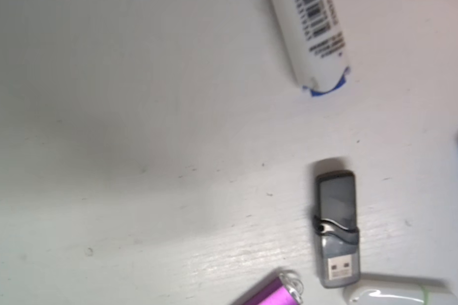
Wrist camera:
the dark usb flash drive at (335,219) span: 0.055 metres.
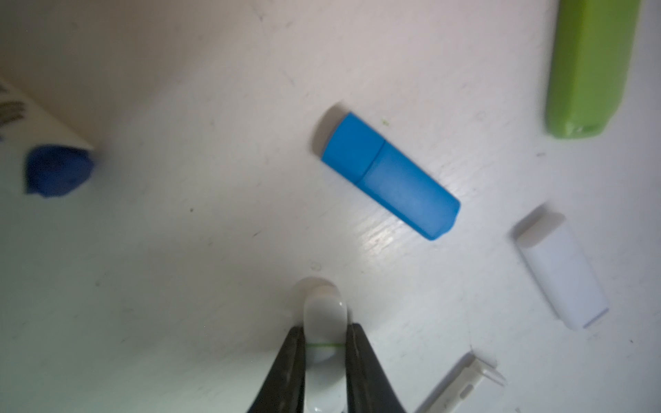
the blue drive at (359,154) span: 0.048 metres.
